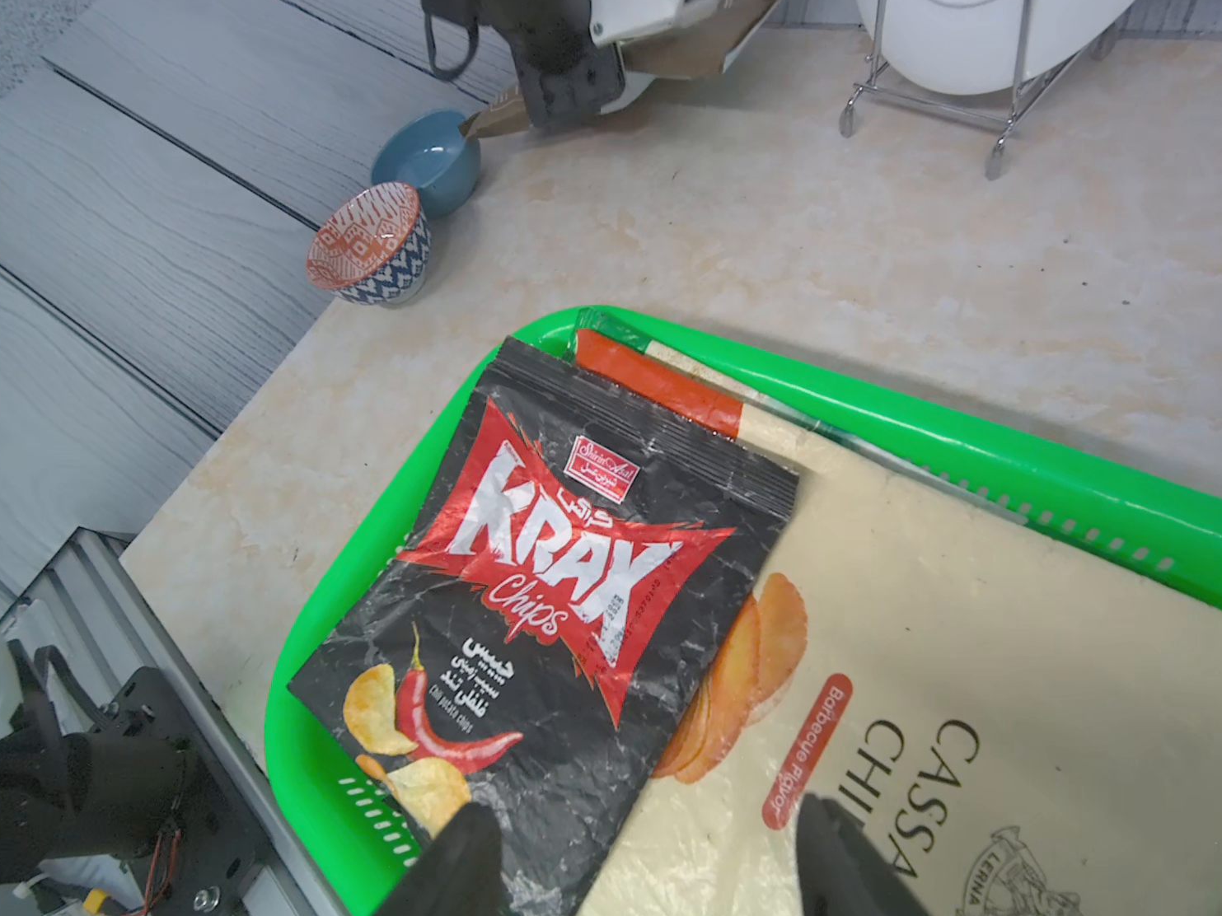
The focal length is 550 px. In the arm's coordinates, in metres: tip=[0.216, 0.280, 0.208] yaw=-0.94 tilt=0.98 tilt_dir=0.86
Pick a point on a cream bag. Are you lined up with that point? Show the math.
Cream bag: at (1024, 695)
Going straight down, the gripper lands at: (750, 808)
Gap right in the picture ≈ 0.086 m
Gap up in the picture ≈ 0.029 m
Picture right, in the arm's axes = (cos(yaw), sin(yaw)) = (cos(-0.94), sin(-0.94)) = (0.590, -0.808)
Picture up, in the arm's axes = (-sin(yaw), cos(yaw)) = (0.808, 0.590)
Move = gap right × picture right + gap up × picture up = 0.086 × (0.590, -0.808) + 0.029 × (0.808, 0.590) = (0.074, -0.052) m
Goal = tip + move = (0.216, 0.280) + (0.074, -0.052) = (0.290, 0.228) m
Length of the move = √(0.074² + (-0.052)²) = 0.090 m
Lined up (within 0.02 m)? 0.090 ≥ 0.02, so no
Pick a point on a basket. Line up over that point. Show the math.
Basket: at (1152, 518)
Going straight down, the gripper lands at: (750, 808)
Gap right in the picture ≈ 0.136 m
Gap up in the picture ≈ 0.080 m
Picture right, in the arm's axes = (cos(yaw), sin(yaw)) = (cos(-0.94), sin(-0.94)) = (0.590, -0.808)
Picture up, in the arm's axes = (-sin(yaw), cos(yaw)) = (0.808, 0.590)
Move = gap right × picture right + gap up × picture up = 0.136 × (0.590, -0.808) + 0.080 × (0.808, 0.590) = (0.145, -0.063) m
Goal = tip + move = (0.216, 0.280) + (0.145, -0.063) = (0.361, 0.217) m
Length of the move = √(0.145² + (-0.063)²) = 0.158 m
Lined up to begin with (within 0.02 m)? 0.158 ≥ 0.02, so no
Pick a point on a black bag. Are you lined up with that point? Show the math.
Black bag: at (554, 600)
Going straight down, the gripper lands at: (750, 808)
Gap right in the picture ≈ -0.076 m
Gap up in the picture ≈ 0.070 m
Picture right, in the arm's axes = (cos(yaw), sin(yaw)) = (cos(-0.94), sin(-0.94)) = (0.590, -0.808)
Picture up, in the arm's axes = (-sin(yaw), cos(yaw)) = (0.808, 0.590)
Move = gap right × picture right + gap up × picture up = -0.076 × (0.590, -0.808) + 0.070 × (0.808, 0.590) = (0.012, 0.103) m
Goal = tip + move = (0.216, 0.280) + (0.012, 0.103) = (0.228, 0.383) m
Length of the move = √(0.012² + 0.103²) = 0.104 m
Lined up (within 0.02 m)? 0.104 ≥ 0.02, so no
